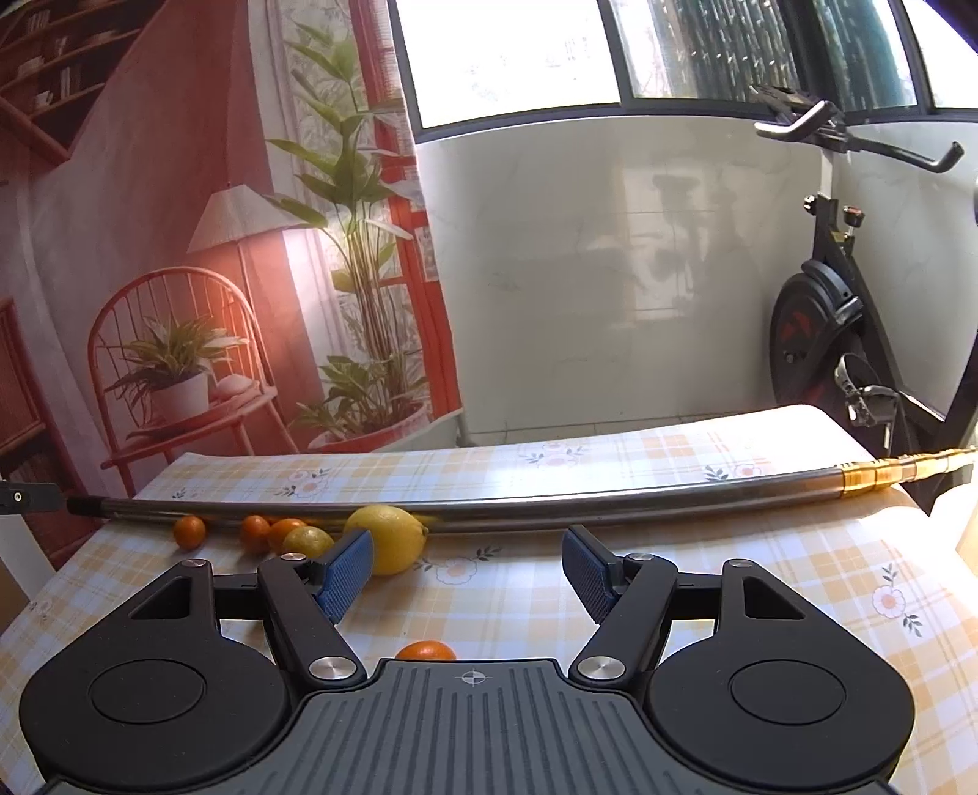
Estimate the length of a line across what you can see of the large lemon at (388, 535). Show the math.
Physical size ≈ 5.5 cm
Edges: (368, 506), (409, 565)
Size in the image = √((409 − 368)² + (565 − 506)²) = 72 px
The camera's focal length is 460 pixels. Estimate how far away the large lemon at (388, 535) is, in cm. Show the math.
Distance = focal length × physical size ÷ size in the image = 460 × 5.5 ÷ 72 = 35.1 cm
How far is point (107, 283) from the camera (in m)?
0.700
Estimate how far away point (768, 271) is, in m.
1.162
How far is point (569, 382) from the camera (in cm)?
146.3
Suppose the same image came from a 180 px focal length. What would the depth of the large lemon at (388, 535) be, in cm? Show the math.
Distance = focal length × physical size ÷ size in the image = 180 × 5.5 ÷ 72 = 13.8 cm
